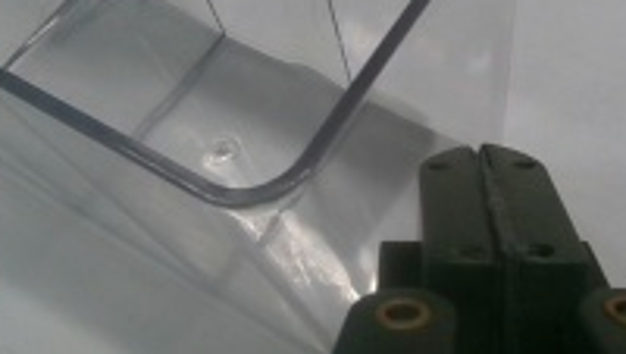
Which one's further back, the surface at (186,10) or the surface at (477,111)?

the surface at (186,10)

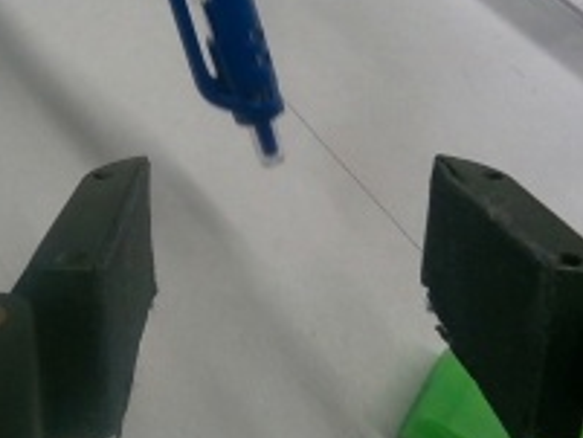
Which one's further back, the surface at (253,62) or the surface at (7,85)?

the surface at (7,85)

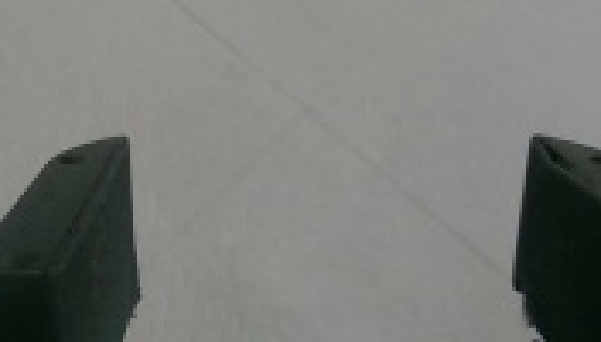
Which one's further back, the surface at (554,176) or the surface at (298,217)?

the surface at (298,217)

